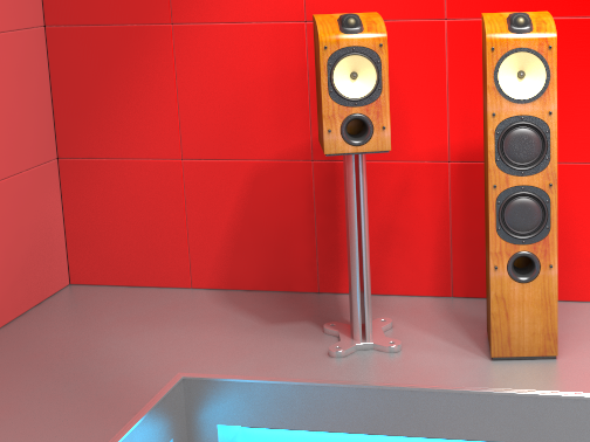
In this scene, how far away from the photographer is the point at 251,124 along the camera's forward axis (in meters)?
3.79

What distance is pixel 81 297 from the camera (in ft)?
13.2

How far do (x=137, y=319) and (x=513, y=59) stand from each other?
5.37 feet

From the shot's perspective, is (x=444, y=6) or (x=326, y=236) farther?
(x=326, y=236)

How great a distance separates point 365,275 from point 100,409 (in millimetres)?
874

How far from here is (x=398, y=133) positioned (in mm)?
3637

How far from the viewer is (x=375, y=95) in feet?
10.1

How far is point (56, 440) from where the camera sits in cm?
287

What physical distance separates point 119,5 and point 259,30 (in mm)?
532

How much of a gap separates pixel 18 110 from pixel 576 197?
199 cm

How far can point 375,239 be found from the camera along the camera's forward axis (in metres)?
3.77

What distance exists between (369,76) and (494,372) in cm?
96

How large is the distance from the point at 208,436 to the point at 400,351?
25.1 inches

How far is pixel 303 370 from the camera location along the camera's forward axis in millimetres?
3197

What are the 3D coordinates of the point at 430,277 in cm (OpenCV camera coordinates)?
(49, 21, 374)

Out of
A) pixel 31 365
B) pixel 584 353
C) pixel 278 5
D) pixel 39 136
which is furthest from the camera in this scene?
pixel 39 136

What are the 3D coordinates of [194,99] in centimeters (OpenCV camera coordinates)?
(-36, -44, 383)

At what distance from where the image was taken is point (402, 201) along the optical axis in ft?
12.1

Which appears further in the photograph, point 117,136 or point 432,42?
point 117,136

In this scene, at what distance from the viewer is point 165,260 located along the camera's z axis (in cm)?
403

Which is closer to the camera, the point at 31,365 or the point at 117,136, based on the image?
the point at 31,365

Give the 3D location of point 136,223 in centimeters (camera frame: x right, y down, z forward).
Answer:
(-59, 1, 403)

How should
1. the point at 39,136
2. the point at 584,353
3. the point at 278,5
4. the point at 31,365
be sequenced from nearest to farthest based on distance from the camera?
1. the point at 584,353
2. the point at 31,365
3. the point at 278,5
4. the point at 39,136
